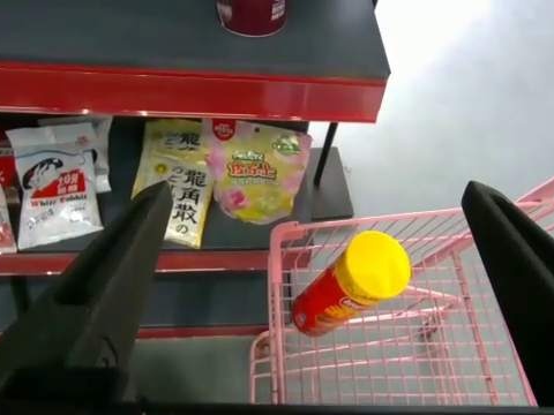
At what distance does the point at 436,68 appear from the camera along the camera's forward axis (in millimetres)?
1720

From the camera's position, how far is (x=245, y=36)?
0.322 meters

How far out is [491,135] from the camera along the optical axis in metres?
1.570

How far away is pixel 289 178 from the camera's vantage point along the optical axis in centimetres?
58.5

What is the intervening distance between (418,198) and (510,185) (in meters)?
0.395

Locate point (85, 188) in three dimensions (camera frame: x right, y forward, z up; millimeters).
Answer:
(-326, 649, 32)

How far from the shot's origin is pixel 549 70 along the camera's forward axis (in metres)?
1.811

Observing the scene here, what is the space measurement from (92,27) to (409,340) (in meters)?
1.077

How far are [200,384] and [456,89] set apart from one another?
1.570 meters

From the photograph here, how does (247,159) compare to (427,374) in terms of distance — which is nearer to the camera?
(247,159)

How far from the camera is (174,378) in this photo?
3.288ft

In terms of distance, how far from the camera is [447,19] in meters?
1.921

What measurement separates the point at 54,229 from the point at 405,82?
1504 mm

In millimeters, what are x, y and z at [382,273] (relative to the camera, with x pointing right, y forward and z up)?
(99, 352, -63)

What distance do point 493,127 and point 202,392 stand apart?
1521mm

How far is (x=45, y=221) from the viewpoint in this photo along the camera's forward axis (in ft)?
2.078

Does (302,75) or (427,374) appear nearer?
(302,75)

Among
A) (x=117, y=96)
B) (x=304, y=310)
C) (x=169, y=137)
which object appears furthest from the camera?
(x=169, y=137)

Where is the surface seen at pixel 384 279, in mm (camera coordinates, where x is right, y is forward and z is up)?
(100, 350, -68)

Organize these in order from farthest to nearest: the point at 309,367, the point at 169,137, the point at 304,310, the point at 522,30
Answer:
the point at 522,30, the point at 309,367, the point at 169,137, the point at 304,310

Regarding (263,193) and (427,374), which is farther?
(427,374)

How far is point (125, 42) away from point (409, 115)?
1.450 metres

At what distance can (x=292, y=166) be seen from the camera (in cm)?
56.6
